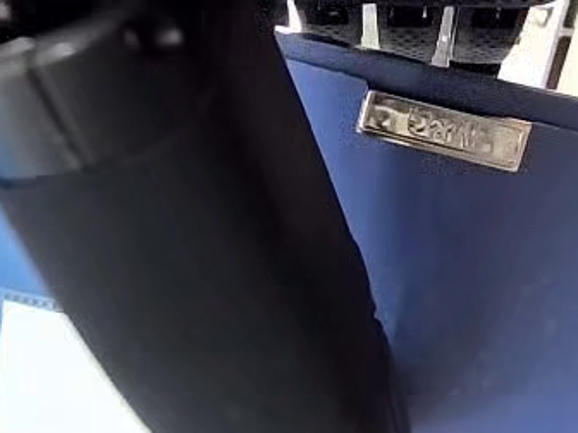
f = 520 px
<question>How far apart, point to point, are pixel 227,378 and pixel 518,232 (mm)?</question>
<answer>68 mm.</answer>
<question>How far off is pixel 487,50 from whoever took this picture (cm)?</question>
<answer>9.3 cm.</answer>
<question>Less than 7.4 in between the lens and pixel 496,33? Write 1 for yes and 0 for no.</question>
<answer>1</answer>
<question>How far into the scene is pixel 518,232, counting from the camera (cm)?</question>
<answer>10.8 cm.</answer>
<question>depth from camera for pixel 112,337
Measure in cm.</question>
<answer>7.2 cm.</answer>
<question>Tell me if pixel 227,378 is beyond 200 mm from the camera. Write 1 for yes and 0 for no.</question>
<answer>0</answer>
